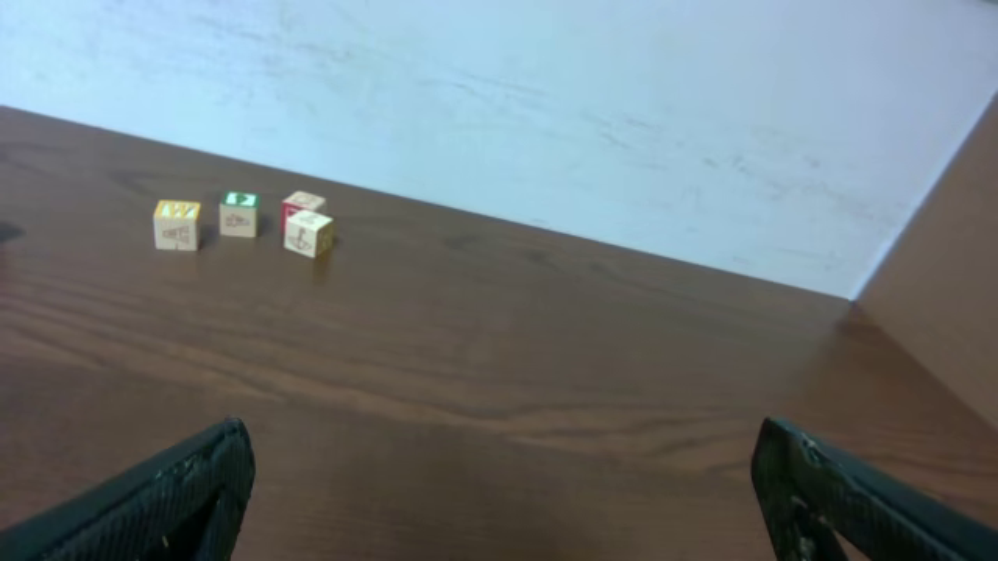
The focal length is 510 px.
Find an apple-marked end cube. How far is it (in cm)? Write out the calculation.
Pixel: (309, 226)
Edges: (285, 229), (333, 237)
Apparent span = sqrt((333 - 285)**2 + (237 - 229)**2) = 49 px
Real span ~ 4.1 cm
Depth = focal length * real span / apparent span = 510 * 4.1 / 49 = 42.7 cm
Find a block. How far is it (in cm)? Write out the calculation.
Pixel: (178, 212)
Edges: (175, 250), (178, 201)
Apparent span = sqrt((178 - 175)**2 + (250 - 201)**2) = 49 px
Real span ~ 3.9 cm
Depth = focal length * real span / apparent span = 510 * 3.9 / 49 = 40.6 cm
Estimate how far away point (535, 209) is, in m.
0.617
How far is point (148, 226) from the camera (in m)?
0.430
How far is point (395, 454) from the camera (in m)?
0.297
